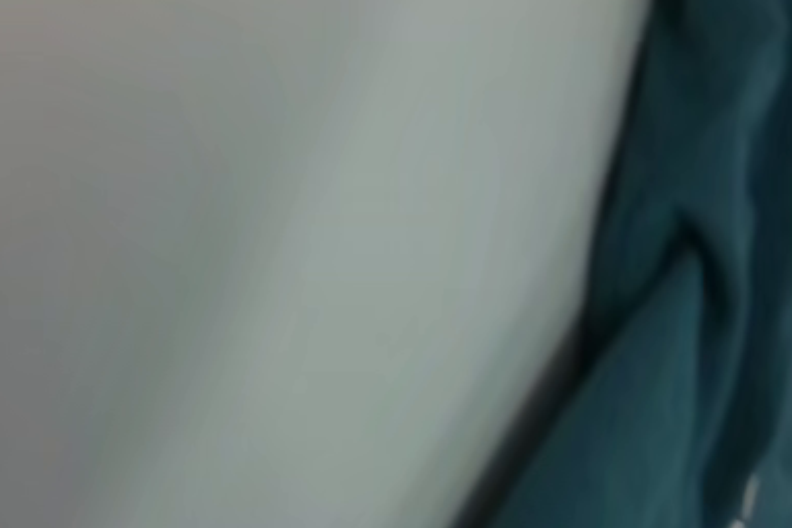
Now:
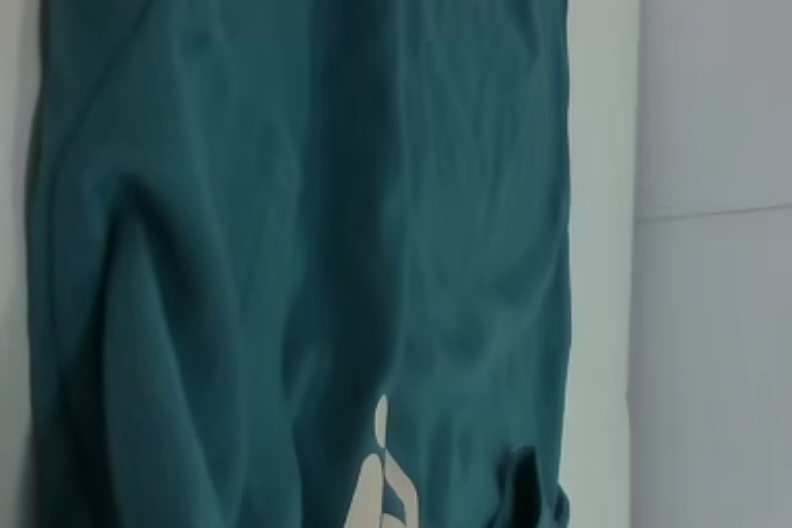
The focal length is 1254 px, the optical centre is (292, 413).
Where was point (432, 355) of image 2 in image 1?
[771, 464]
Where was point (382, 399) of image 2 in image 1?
[754, 478]
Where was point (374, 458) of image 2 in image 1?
[739, 525]
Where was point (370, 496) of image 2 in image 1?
out of view
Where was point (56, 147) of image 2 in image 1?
[636, 180]
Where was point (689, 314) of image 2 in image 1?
out of view
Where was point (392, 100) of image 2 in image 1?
out of view
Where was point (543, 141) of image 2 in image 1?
out of view
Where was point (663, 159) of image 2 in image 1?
out of view
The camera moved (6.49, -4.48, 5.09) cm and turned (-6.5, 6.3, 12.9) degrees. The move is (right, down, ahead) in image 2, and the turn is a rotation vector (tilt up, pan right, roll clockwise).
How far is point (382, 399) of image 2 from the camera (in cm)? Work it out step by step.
Same point in image 1: (754, 478)
Lens distortion: small
Without the rotation = (754, 478) rotated by (6.5, -6.3, -12.9) degrees = (593, 250)
Parallax in x = 593 - 382 = 211 px
Pixels from centre = 593 - 292 = 301 px
Depth = (focal length * move right - pixels from centre * move ahead) / parallax = (1254 * 6.49 - 301 * 5.09) / 211 = (8138.46 - 1532.09) / 211 = 6606.37 / 211 = 31.3 cm
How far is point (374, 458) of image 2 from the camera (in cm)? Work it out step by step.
Same point in image 1: (739, 525)
Lens distortion: small
Without the rotation = (739, 525) rotated by (6.5, -6.3, -12.9) degrees = (587, 298)
Parallax in x = 587 - 374 = 213 px
Pixels from centre = 587 - 292 = 295 px
Depth = (focal length * move right - pixels from centre * move ahead) / parallax = (1254 * 6.49 - 295 * 5.09) / 213 = (8138.46 - 1501.55) / 213 = 6636.91 / 213 = 31.2 cm
